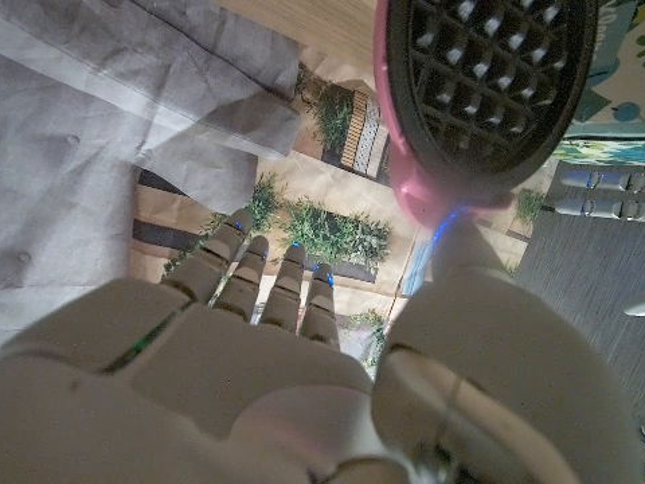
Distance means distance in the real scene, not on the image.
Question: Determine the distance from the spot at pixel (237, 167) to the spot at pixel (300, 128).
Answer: 12.1 cm

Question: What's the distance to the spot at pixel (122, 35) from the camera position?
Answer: 37.1 cm

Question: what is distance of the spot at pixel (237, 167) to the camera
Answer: 46.8 cm

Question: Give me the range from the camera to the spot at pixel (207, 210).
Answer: 46.2 cm

